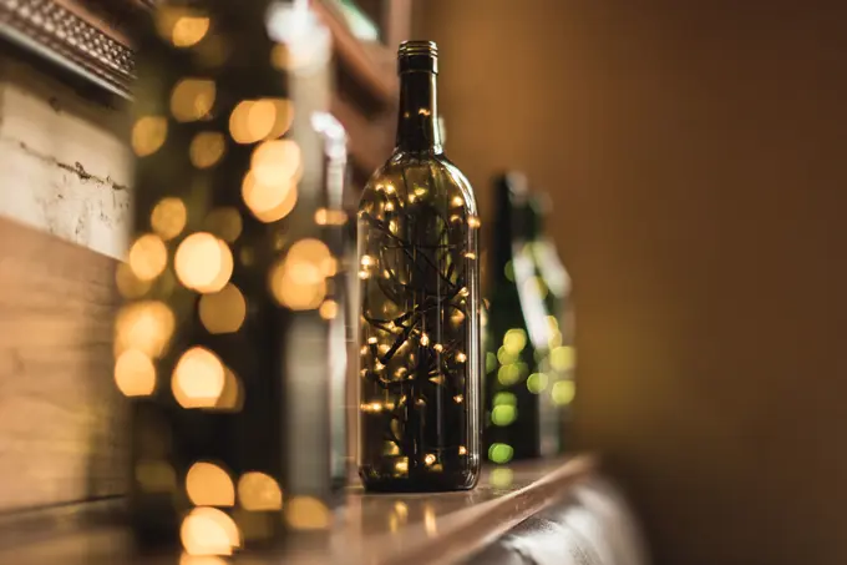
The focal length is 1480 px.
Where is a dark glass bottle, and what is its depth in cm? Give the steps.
Location: (417, 303)
Edges: (417, 41), (421, 490)
Apparent size = √((421 − 417)² + (490 − 41)²) = 449 px
Physical size ≈ 29.8 cm
Distance = focal length × physical size ÷ apparent size = 1480 × 29.8 ÷ 449 = 98.2 cm
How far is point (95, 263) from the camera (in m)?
0.90
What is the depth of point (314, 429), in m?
0.75
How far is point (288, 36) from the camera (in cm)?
75.1
